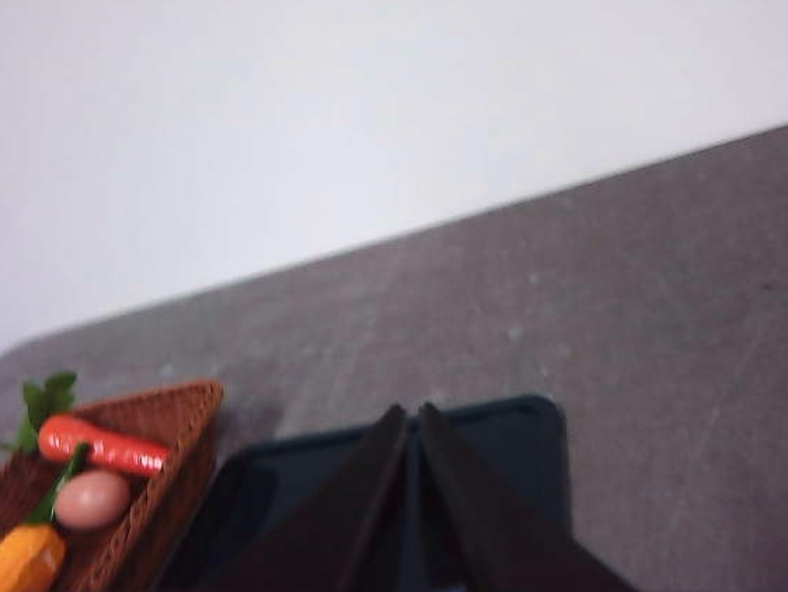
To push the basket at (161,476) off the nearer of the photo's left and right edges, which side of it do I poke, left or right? Right
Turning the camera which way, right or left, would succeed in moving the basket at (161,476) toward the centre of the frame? Left
